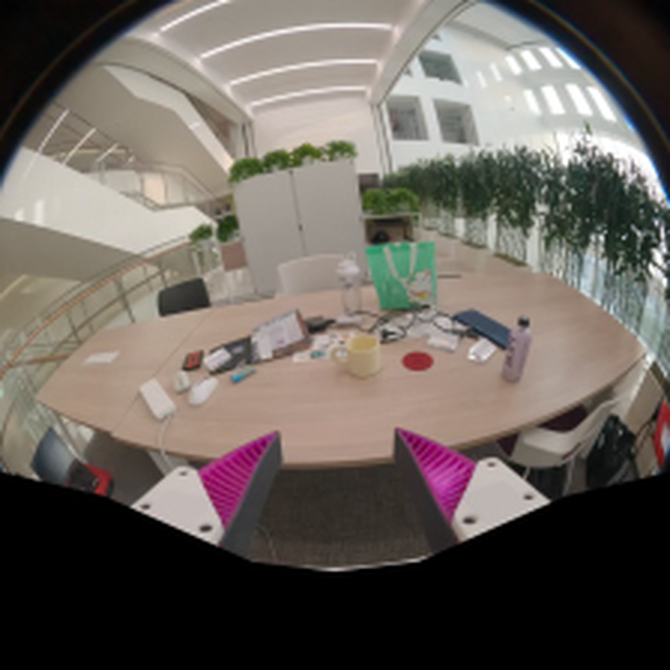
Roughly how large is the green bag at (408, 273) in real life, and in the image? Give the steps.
Real size: about 25.1 cm
Endpoints: (372, 278), (435, 270)
Size in pixels = sqrt((435 - 372)^2 + (278 - 270)^2) = 64 px
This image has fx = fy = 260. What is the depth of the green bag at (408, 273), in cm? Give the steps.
Distance from the camera = focal length * real size / size in pixels = 260 * 25.1 / 64 = 102.0 cm
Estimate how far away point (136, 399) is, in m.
0.708
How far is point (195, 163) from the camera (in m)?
4.646
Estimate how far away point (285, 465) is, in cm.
47.9
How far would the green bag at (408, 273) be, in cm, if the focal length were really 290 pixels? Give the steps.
Distance from the camera = focal length * real size / size in pixels = 290 * 25.1 / 64 = 113.7 cm
